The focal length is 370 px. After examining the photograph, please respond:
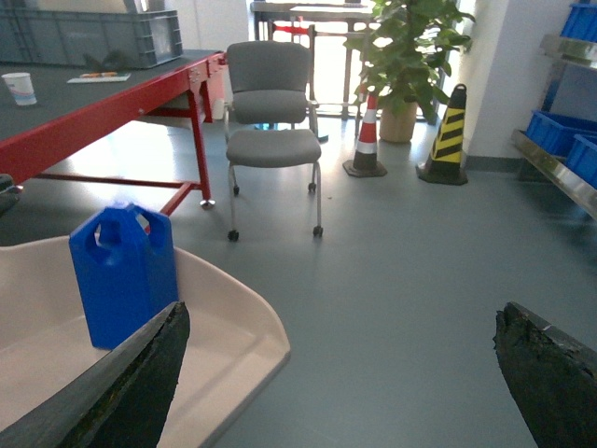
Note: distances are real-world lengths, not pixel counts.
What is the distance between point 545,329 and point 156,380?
0.089m

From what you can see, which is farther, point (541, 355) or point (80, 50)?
point (80, 50)

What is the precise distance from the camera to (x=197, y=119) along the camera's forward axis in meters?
1.973

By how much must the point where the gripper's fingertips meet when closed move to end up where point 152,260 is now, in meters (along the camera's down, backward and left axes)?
(-0.006, -0.120, 0.100)

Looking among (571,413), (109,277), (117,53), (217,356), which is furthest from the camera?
(117,53)

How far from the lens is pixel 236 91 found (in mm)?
2048

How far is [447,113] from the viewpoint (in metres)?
2.503

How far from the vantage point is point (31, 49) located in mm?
1786

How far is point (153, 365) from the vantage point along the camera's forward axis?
0.258 feet

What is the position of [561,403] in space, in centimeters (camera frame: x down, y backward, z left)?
(3.5, -7.6, -5.3)

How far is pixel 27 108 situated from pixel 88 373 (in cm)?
139.4

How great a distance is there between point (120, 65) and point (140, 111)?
1.622 ft

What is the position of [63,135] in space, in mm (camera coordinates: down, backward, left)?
(-275, -1044, 684)

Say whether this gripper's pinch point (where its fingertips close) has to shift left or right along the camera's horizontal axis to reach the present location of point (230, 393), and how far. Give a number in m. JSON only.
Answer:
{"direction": "left", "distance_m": 0.052}

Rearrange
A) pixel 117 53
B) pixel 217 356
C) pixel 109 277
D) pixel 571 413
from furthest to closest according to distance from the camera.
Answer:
pixel 117 53, pixel 217 356, pixel 109 277, pixel 571 413

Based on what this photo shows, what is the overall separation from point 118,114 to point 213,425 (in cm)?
133.9

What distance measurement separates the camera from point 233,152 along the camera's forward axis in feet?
5.993

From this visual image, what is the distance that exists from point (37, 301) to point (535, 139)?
2711 mm

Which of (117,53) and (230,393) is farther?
(117,53)

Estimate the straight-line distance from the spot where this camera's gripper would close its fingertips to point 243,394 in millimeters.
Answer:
141

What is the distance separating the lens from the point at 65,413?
0.062m

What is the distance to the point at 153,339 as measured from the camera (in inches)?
3.16

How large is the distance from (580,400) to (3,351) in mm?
311

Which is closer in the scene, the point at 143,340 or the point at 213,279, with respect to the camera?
the point at 143,340

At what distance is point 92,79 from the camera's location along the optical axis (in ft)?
4.815

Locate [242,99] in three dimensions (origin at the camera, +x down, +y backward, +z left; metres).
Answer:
(-0.724, -2.010, 0.343)

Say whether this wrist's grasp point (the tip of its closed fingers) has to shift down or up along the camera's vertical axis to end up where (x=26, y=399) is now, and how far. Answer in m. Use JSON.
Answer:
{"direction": "down", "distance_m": 0.077}
